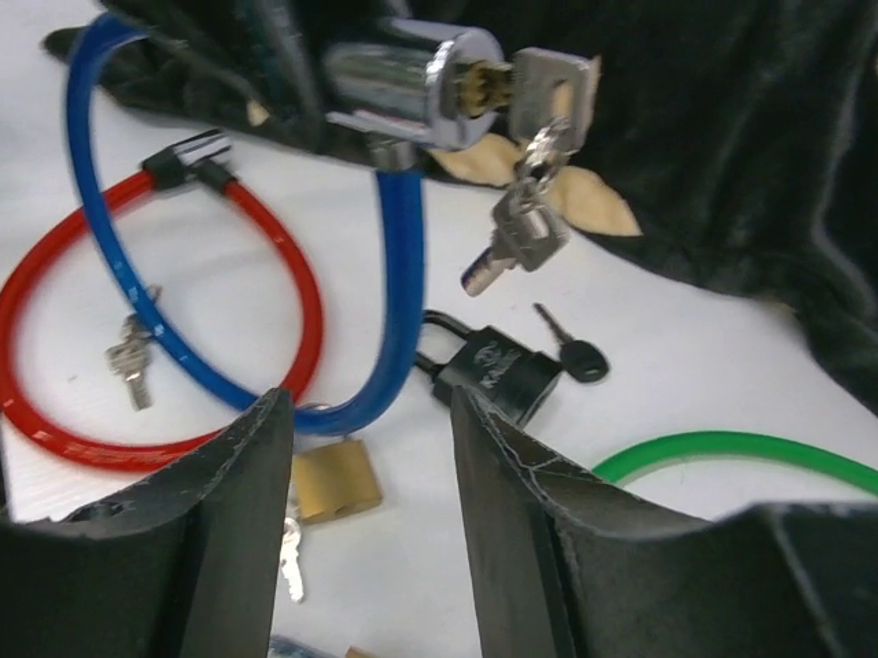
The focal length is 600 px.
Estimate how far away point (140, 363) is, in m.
0.299
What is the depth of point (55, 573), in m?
0.044
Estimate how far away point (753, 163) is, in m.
0.347
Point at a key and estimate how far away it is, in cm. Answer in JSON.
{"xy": [126, 355], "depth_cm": 30.1}
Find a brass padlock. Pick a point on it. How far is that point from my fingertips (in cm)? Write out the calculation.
Where the fingertips would meet: pixel (373, 397), depth ≈ 15.0 cm
Brass padlock: pixel (336, 485), depth ≈ 26.3 cm
Ahead = object depth - fingertip depth = 26.3 - 15.0 = 11.3 cm
Right of the fingertips ≈ -1.8 cm
Down from the fingertips ≈ 5.2 cm
Distance = sqrt(ahead^2 + right^2 + down^2) = sqrt(11.3^2 + (-1.8)^2 + 5.2^2) = 12.6 cm
